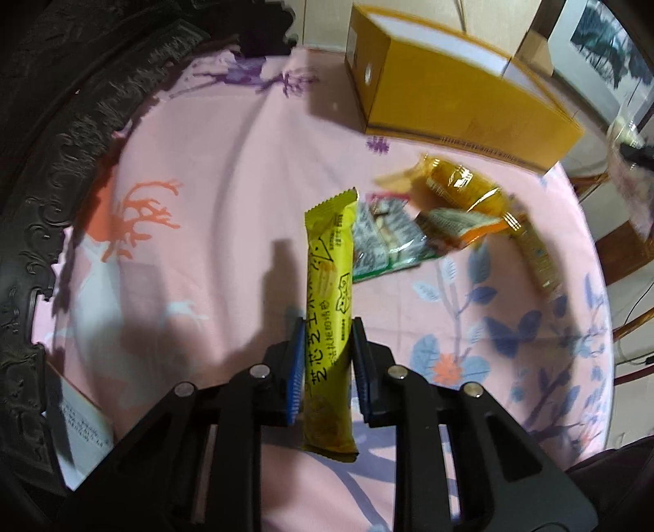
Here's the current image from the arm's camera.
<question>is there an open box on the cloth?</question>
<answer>Yes, a yellow one.</answer>
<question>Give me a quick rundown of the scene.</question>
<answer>A black two-jaw gripper is at a long yellow packet with dark lettering, over a pink cloth printed with deer and plants. Other shiny snack-style packets and an open yellow box sit farther back. A dark ornate carved frame runs along the left side.</answer>
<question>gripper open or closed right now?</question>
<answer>Partly open, around the yellow packet.</answer>
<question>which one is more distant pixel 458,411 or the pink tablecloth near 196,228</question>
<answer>The pink tablecloth near 196,228, I'd say.</answer>
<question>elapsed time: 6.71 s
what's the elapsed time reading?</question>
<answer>The elapsed time is 6.71 s.</answer>
